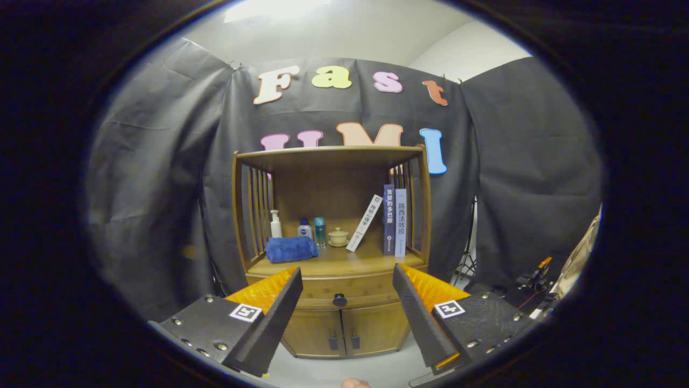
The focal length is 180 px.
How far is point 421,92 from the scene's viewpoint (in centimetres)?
89.7

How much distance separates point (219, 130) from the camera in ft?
2.181

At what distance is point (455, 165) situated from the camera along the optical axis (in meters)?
0.915

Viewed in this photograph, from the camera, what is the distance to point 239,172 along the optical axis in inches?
16.86

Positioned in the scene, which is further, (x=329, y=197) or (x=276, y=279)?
(x=329, y=197)

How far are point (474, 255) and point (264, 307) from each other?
1.499m

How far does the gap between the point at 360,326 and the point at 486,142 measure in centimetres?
144.8

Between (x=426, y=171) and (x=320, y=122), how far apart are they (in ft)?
1.976

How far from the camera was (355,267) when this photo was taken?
1.611ft

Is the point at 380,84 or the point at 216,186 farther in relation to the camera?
the point at 380,84

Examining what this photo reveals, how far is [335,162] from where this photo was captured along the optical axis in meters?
0.606

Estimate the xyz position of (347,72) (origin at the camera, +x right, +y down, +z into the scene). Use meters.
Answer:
(-0.006, -0.917, 0.811)

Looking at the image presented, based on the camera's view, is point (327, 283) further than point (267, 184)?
No

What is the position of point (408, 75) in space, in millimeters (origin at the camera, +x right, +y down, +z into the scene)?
(434, -1038, 890)

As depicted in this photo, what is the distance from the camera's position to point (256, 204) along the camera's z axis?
55.9 cm

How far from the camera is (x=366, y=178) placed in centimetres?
80.5

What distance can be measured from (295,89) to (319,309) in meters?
1.166
